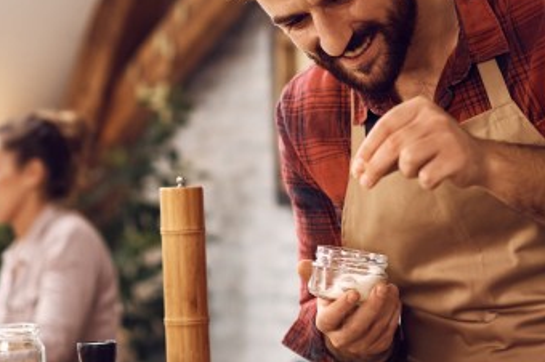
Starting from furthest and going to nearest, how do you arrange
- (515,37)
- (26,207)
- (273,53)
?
(273,53) > (26,207) > (515,37)

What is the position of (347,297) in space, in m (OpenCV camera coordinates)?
(0.10, 0.15, 1.96)

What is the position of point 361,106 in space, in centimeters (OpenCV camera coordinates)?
(13, -11, 223)

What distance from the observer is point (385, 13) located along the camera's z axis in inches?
80.6

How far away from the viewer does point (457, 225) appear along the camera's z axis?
7.09 ft

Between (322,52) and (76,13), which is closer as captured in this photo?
(322,52)

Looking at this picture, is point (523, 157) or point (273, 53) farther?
point (273, 53)

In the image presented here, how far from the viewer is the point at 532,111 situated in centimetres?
214

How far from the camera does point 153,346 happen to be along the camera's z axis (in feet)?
22.1

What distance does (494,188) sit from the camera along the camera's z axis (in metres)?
1.78

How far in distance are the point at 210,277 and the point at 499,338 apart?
16.1 ft

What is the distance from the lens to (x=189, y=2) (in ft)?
21.5

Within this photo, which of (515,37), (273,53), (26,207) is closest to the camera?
(515,37)

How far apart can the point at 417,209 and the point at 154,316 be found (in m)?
4.55

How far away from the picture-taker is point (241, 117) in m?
6.81

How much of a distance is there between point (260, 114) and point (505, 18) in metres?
4.53

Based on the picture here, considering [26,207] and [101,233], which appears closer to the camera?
[26,207]

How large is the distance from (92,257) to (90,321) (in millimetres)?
173

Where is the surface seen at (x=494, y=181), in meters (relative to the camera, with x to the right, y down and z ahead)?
(0.25, 0.00, 1.77)

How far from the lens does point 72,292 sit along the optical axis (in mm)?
3989

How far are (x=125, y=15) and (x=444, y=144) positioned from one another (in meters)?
5.42

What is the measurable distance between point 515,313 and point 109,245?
182 inches

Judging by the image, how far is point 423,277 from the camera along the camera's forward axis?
7.16ft
